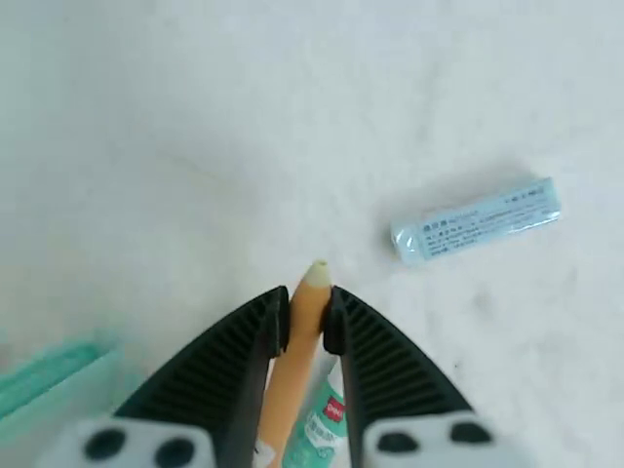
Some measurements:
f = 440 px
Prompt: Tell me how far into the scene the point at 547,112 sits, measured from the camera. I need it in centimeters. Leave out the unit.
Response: 16.8

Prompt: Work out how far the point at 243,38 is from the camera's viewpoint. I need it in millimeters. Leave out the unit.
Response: 169

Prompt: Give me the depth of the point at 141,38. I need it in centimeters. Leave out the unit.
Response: 17.2

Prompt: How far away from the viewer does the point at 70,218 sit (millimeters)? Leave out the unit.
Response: 194

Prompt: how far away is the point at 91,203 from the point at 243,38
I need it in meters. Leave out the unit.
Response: 0.096

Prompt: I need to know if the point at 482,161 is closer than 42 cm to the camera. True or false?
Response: True.

